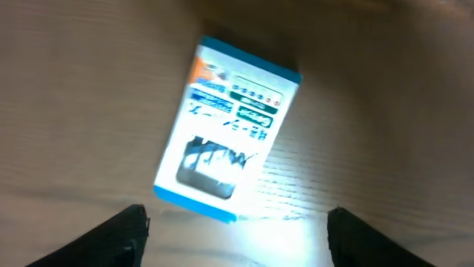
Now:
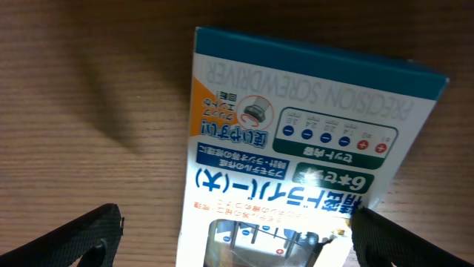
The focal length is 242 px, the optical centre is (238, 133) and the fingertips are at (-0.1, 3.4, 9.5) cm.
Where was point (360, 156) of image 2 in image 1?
[267, 106]
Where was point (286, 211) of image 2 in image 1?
[231, 134]
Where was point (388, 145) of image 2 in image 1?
[279, 102]
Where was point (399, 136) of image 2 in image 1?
[284, 98]
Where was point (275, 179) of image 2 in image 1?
[226, 113]
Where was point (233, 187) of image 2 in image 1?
[204, 114]
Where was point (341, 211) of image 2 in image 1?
[258, 138]
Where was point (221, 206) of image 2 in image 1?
[196, 125]
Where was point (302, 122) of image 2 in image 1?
[242, 84]
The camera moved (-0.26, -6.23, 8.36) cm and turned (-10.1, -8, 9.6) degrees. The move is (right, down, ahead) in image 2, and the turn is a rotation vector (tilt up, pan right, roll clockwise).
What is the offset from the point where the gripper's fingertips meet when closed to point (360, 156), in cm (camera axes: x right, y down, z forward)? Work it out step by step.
Match in image 1: (267, 106)
Lens distortion: small
Corrected for the turn = (267, 106) rotated by (10.1, 8, -9.6) degrees = (295, 52)
Parallax in y = 52 − 156 = -104 px
Pixels from centre = 52 − 133 = -81 px
Depth = (focal length × move down − pixels from centre × move ahead) ÷ parallax = (242 × (-6.23) − (-81) × 8.36) ÷ (-104) = (-1507.66 − (-677.16)) ÷ (-104) = -830.5 ÷ (-104) = 8.0 cm
Right of the camera = (x − centre x) × depth ÷ focal length = (360 − 238) × 8.0 ÷ 242 = 4.0 cm
Down from the camera = (y − centre y) × depth ÷ focal length = (156 − 133) × 8.0 ÷ 242 = 0.8 cm
Offset = (right, down, depth) − fingertips = (4.0, 0.8, 8.0) − (-0.1, 3.4, 9.5) = (4.1, -2.6, -1.5) cm
If I closed now, would that point be between the fingertips? no
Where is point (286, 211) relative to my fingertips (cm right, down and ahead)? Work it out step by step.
Match in image 1: (231, 134)
Lens distortion: small
Corrected for the turn = (231, 134) rotated by (10.1, 8, -9.6) degrees = (262, 89)
Parallax in y = 89 − 211 = -122 px
Pixels from centre = 89 − 133 = -44 px
Depth = (focal length × move down − pixels from centre × move ahead) ÷ parallax = (242 × (-6.23) − (-44) × 8.36) ÷ (-122) = (-1507.66 − (-367.84)) ÷ (-122) = -1139.82 ÷ (-122) = 9.3 cm
Right of the camera = (x − centre x) × depth ÷ focal length = (286 − 238) × 9.3 ÷ 242 = 1.8 cm
Down from the camera = (y − centre y) × depth ÷ focal length = (211 − 133) × 9.3 ÷ 242 = 3.0 cm
Offset = (right, down, depth) − fingertips = (1.8, 3.0, 9.3) − (-0.1, 3.4, 9.5) = (1.9, -0.4, -0.2) cm
If I closed now, would that point be between the fingertips? yes
